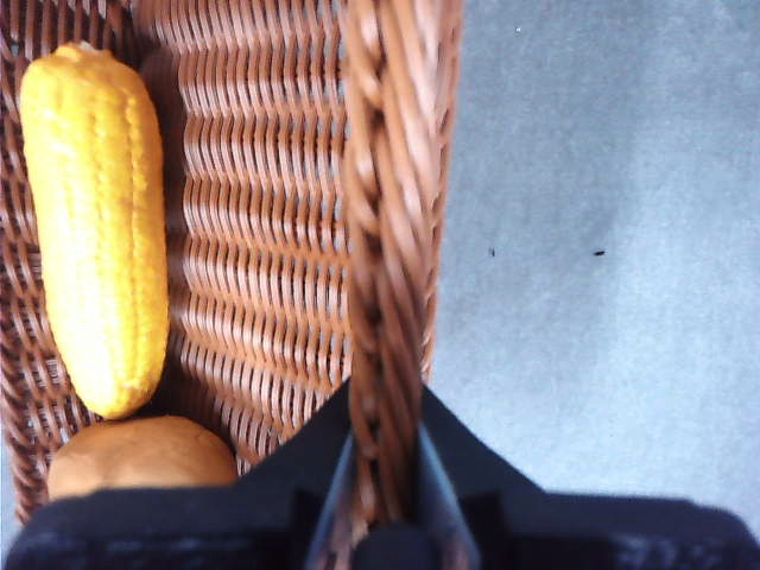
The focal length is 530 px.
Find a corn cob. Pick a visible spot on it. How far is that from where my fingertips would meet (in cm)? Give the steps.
Where the fingertips would meet: pixel (388, 386), depth ≈ 13.4 cm
Corn cob: pixel (96, 227), depth ≈ 18.5 cm
Ahead = object depth − fingertip depth = 18.5 − 13.4 = 5.1 cm
Right of the fingertips ≈ -10.1 cm
Down from the fingertips ≈ -4.5 cm
Distance = √(ahead² + right² + down²) = √(5.1² + (-10.1)² + (-4.5)²) = 12.2 cm
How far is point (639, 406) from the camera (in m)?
0.285
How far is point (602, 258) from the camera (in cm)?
28.1
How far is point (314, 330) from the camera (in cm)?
17.9
